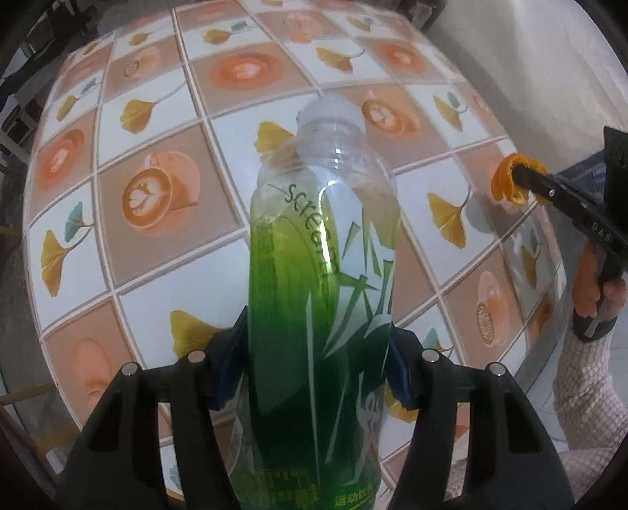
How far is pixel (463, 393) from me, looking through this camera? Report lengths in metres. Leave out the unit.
0.061
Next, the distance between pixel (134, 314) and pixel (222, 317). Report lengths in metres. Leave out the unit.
0.058
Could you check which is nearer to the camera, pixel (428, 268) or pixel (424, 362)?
pixel (424, 362)
